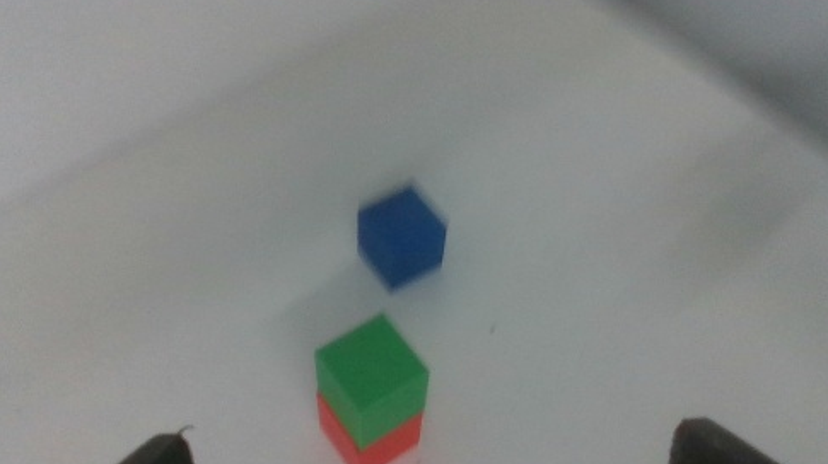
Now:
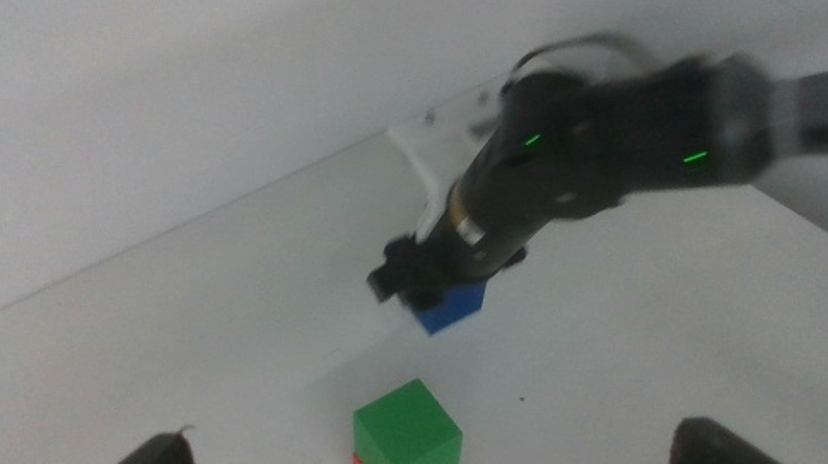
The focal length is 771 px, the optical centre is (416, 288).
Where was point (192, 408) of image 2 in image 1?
[145, 345]
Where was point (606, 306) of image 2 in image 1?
[579, 231]
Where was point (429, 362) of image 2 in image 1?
[394, 293]
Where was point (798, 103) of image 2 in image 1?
moved
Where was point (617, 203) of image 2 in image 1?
moved
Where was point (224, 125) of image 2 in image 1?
[167, 38]
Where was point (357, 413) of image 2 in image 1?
[319, 352]
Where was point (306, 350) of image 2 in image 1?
[265, 282]
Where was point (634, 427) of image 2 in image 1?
[606, 356]
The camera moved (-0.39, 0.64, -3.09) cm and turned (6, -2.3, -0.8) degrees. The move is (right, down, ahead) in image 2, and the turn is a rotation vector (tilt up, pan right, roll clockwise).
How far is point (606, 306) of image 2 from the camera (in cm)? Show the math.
In image 1: (579, 231)
Lens distortion: small
Corrected for the turn = (579, 231) rotated by (-6, 2.3, 0.8) degrees = (611, 314)
Parallax in y = 314 - 306 = 8 px, too small to triangulate
Estimated depth ≈ 66.1 cm
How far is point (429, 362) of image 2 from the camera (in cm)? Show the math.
In image 1: (394, 293)
Lens distortion: small
Corrected for the turn = (394, 293) rotated by (-6, 2.3, 0.8) degrees = (424, 374)
Parallax in y = 374 - 362 = 12 px
Pixels from centre = 374 - 288 = 86 px
Depth = (focal length * move down - pixels from centre * move ahead) / parallax = (771 * 0.64 - 86 * (-3.09)) / 12 = (493.44 - (-265.74)) / 12 = 759.18 / 12 = 63.3 cm
